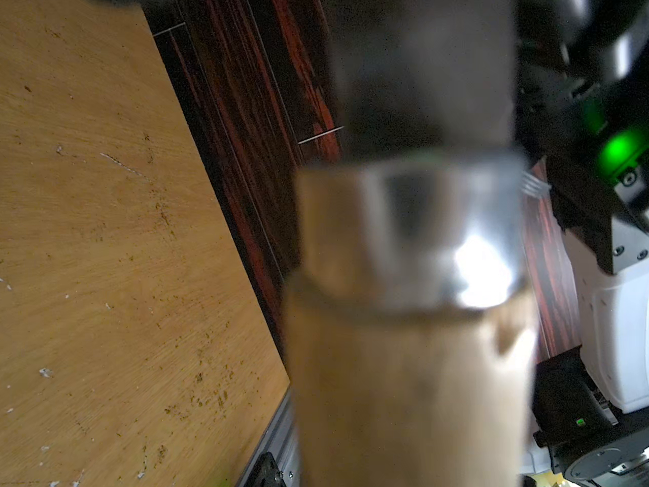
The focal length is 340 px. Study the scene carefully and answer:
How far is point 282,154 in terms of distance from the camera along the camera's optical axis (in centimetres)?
62.3

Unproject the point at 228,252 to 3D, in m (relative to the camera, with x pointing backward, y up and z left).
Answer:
(-0.579, -0.014, 0.142)

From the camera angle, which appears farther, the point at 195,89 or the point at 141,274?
the point at 195,89

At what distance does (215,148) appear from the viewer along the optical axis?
63.6 centimetres

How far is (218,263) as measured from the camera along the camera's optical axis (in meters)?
0.54

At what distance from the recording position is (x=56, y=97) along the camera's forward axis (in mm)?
384

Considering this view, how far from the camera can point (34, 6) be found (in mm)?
399

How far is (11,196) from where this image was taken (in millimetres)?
314

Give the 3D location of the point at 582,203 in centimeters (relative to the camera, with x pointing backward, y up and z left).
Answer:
(-16.7, 2.2, -14.4)

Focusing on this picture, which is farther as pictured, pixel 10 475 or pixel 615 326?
pixel 10 475

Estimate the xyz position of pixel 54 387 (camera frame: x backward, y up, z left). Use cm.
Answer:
(-29.0, -9.9, 18.9)

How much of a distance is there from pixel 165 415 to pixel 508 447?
373mm

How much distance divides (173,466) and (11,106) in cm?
31.9

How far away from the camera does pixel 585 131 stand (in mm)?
149

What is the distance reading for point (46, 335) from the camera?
0.979 feet

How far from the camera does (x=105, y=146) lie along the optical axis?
0.42 meters

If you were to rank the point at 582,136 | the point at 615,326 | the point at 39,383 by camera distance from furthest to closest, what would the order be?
the point at 39,383 > the point at 615,326 > the point at 582,136

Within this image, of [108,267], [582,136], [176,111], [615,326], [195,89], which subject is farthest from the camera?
[195,89]

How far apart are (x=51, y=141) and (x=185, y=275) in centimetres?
17.4

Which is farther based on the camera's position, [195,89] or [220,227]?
[195,89]

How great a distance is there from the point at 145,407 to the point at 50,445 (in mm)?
81

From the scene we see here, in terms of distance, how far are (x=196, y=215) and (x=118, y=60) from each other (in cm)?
19.0

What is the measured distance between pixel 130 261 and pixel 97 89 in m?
0.19
